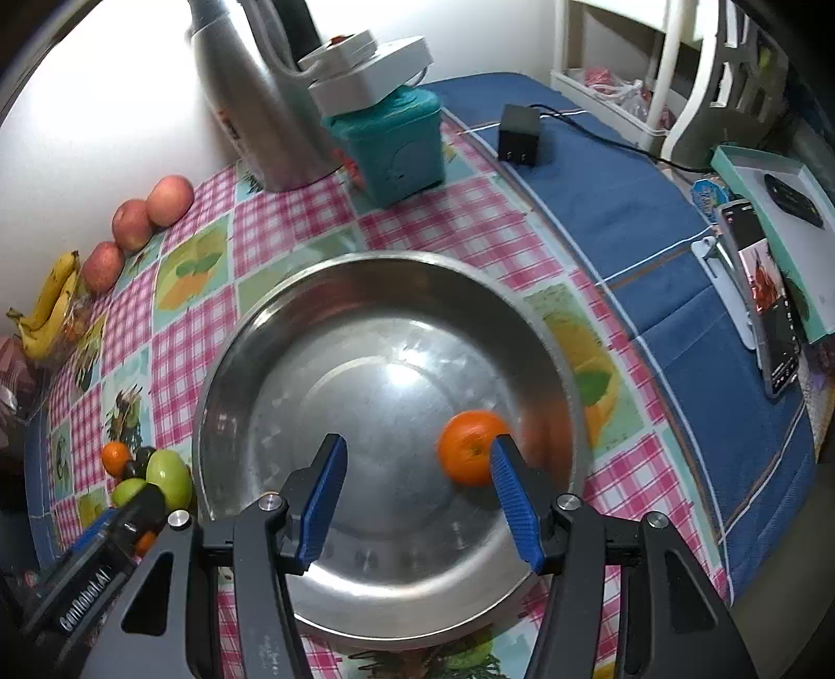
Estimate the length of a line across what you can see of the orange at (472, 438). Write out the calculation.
True span ≈ 3.7 cm
Edges: (456, 481), (483, 410)
Span in the image = √((483 - 456)² + (481 - 410)²) = 76 px
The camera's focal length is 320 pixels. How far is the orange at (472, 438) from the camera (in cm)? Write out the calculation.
Distance = focal length · true span / span in the image = 320 · 3.7 / 76 = 15.6 cm
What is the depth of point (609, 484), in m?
0.152
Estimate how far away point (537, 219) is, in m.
0.222
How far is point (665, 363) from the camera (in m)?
0.170
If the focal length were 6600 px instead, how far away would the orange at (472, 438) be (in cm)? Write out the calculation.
Distance = focal length · true span / span in the image = 6600 · 3.7 / 76 = 321.3 cm
